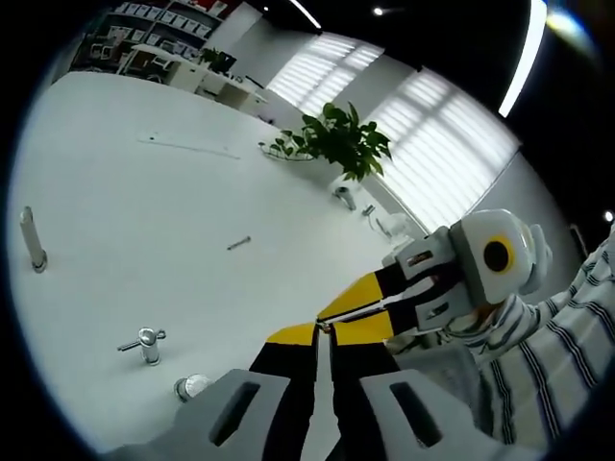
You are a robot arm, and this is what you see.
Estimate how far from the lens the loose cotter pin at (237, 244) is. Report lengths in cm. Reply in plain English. Depth: 28.4 cm.
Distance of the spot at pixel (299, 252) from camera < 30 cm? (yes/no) no
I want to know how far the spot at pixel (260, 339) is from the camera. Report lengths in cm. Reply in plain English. Approximately 20.2 cm.
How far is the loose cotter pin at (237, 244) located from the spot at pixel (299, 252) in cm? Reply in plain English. Just about 13.2 cm.
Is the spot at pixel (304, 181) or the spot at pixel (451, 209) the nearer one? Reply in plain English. The spot at pixel (304, 181) is closer.
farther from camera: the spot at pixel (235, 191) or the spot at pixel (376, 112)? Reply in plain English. The spot at pixel (376, 112), I'd say.
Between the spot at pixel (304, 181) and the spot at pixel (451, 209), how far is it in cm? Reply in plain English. About 200.3 cm, straight-line.
